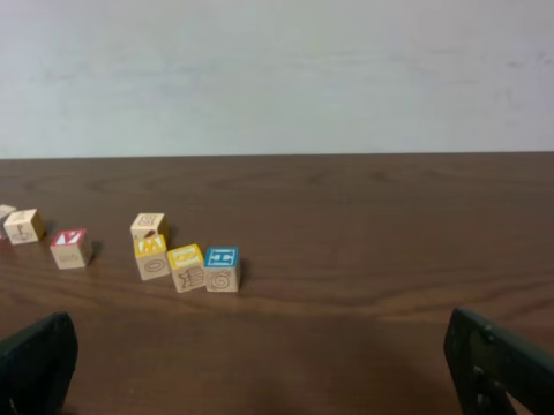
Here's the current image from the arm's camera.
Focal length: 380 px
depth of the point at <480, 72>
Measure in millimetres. The point at <480, 72> sits about 525 millimetres away.
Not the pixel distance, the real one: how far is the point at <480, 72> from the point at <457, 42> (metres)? roughly 0.054 metres
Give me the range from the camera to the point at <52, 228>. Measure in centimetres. Approximately 44.7 centimetres.
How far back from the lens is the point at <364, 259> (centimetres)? Somewhere near 38.0 centimetres.
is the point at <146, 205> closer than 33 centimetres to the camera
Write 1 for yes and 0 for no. 0
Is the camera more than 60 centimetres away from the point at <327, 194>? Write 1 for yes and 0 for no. 0
